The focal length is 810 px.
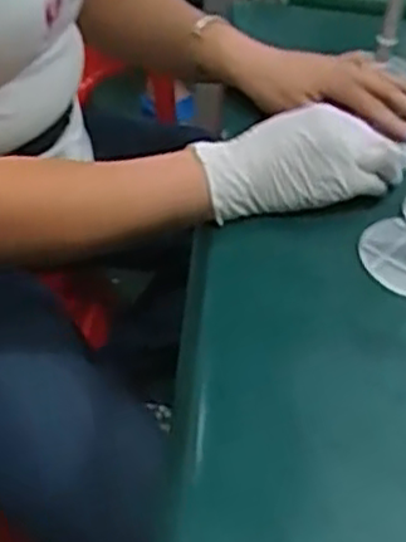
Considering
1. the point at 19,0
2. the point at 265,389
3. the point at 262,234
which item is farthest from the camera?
the point at 262,234

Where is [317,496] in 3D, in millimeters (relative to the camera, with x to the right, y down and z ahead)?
(69, 135, 484)

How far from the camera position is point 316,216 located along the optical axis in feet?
2.27

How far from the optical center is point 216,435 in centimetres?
50.7

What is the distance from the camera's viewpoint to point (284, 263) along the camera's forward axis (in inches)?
25.37

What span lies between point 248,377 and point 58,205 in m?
0.20

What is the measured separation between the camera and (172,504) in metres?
0.47

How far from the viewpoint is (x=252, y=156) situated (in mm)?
677

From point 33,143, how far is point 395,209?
312 millimetres

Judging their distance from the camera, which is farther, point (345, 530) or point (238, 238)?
point (238, 238)

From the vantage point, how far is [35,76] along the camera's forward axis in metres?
0.69

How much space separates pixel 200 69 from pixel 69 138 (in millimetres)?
167

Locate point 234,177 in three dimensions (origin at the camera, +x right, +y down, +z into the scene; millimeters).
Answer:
(25, -74, 670)

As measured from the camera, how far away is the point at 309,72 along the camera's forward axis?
2.698ft

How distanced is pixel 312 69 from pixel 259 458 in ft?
1.49

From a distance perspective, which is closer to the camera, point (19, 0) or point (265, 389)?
point (265, 389)

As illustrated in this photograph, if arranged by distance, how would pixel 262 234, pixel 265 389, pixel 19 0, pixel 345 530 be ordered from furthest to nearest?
pixel 262 234, pixel 19 0, pixel 265 389, pixel 345 530

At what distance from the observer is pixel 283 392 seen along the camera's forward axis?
1.747ft

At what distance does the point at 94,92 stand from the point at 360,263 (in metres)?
0.90

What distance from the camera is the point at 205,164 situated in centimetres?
66.4

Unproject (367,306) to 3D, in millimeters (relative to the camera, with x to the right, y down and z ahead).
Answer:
(121, 27, 615)

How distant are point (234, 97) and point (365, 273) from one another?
1.044ft

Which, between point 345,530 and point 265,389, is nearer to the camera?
point 345,530
